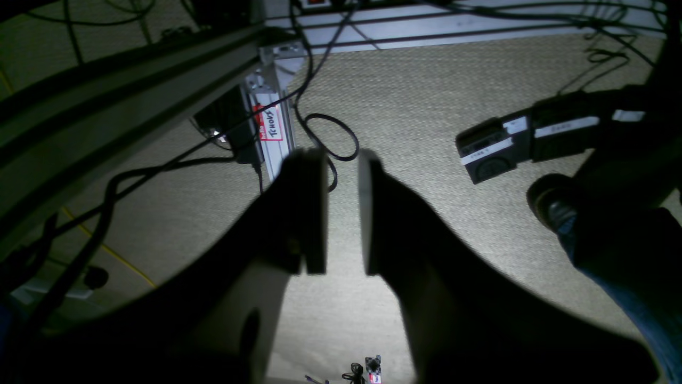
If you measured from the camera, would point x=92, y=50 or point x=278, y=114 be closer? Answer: point x=278, y=114
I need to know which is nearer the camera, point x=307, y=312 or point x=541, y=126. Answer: point x=541, y=126
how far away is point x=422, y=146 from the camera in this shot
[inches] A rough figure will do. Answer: 27 in
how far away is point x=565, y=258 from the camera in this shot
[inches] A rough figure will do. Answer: 33 in
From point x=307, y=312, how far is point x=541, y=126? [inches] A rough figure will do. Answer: 39 in
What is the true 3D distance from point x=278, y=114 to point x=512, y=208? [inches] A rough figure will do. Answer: 25 in
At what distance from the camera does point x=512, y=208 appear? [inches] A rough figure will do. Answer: 30 in
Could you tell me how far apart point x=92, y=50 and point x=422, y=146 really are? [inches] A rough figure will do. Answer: 36 in
